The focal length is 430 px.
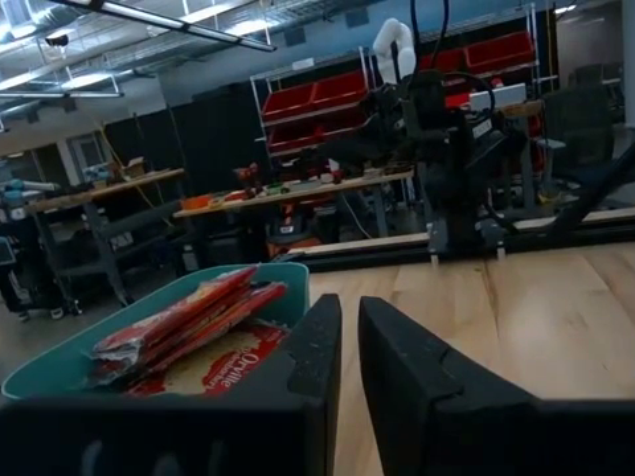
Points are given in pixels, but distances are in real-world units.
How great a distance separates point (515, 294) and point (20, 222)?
4076 millimetres

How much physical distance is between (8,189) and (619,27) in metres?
5.71

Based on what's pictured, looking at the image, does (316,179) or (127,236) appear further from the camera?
(127,236)

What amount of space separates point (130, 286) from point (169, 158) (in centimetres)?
141.3

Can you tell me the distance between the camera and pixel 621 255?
24.78 inches

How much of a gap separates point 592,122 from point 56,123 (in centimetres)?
551.8

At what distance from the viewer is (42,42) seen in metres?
4.63

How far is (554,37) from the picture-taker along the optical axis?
4.04 metres

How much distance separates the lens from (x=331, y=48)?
505.1cm

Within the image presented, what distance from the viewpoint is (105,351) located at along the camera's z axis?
0.40m

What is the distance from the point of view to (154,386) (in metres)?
0.37

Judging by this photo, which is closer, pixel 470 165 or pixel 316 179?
pixel 470 165

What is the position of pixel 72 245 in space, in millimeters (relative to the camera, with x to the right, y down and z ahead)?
(-2053, 61, 3556)

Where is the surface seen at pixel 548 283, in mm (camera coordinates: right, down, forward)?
(319, 63, 589)

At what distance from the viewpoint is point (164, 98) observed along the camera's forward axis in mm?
5195

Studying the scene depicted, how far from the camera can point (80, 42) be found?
15.695 feet

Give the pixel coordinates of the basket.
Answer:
(48, 373)
